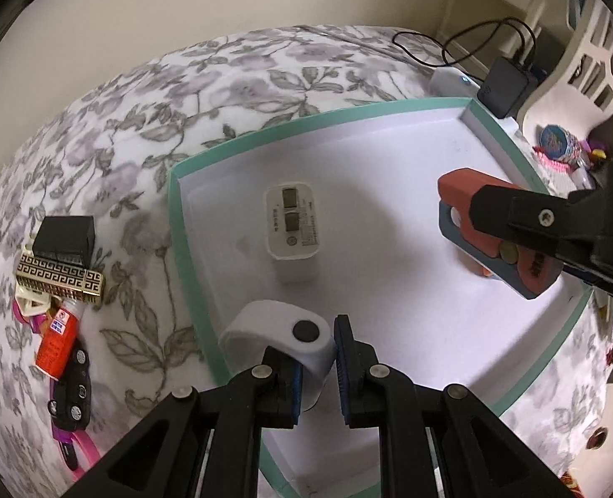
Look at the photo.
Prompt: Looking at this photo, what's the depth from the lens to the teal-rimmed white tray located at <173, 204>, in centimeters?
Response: Around 15 cm.

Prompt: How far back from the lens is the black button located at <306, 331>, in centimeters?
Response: The camera is 10 cm from the black button located at <306, 331>.

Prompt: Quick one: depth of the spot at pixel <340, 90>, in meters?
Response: Estimated at 0.22 m.

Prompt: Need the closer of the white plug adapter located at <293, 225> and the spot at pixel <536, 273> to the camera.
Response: Pretty sure it's the spot at pixel <536, 273>.

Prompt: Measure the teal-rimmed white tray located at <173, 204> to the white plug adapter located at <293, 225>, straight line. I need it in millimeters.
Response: Around 89 mm.

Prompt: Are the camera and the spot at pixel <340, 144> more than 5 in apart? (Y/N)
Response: Y

